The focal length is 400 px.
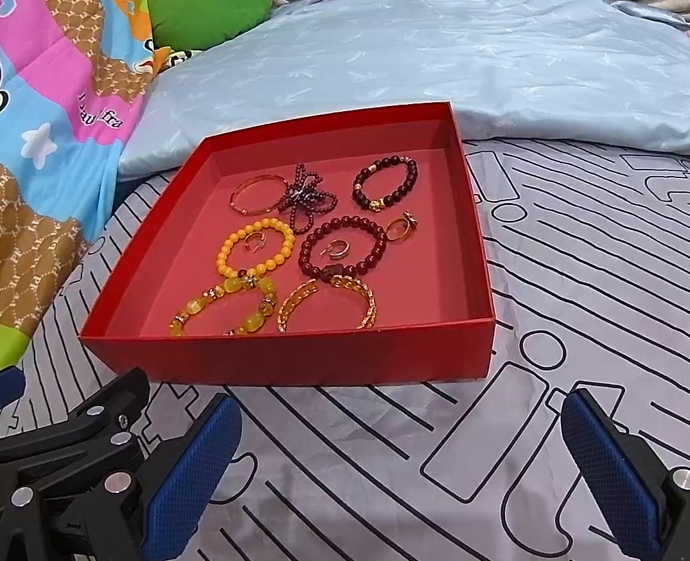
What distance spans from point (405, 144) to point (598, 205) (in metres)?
0.18

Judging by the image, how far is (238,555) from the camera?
0.16 meters

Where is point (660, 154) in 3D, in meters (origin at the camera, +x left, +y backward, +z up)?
(-0.316, -0.296, 0.133)

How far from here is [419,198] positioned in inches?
11.95

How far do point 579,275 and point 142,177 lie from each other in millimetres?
486

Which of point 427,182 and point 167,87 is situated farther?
point 167,87

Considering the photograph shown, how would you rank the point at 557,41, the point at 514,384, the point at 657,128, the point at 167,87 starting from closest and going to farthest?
the point at 514,384 < the point at 657,128 < the point at 557,41 < the point at 167,87

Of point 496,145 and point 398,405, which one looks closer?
point 398,405

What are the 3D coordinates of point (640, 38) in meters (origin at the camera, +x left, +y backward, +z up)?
(-0.544, -0.498, 0.478)

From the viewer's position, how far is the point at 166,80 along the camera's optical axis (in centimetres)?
64.6

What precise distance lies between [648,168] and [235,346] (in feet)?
1.22

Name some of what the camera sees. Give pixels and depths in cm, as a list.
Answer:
- light blue folded quilt (496, 61): 41.4 cm
- shallow red box (297, 353): 18.4 cm

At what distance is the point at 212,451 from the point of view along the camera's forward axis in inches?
3.58

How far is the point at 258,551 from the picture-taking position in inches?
6.15

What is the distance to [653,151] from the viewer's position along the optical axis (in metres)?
0.30

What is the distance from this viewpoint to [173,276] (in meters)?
0.30

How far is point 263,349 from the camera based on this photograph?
0.605 feet

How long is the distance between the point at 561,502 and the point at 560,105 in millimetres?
344
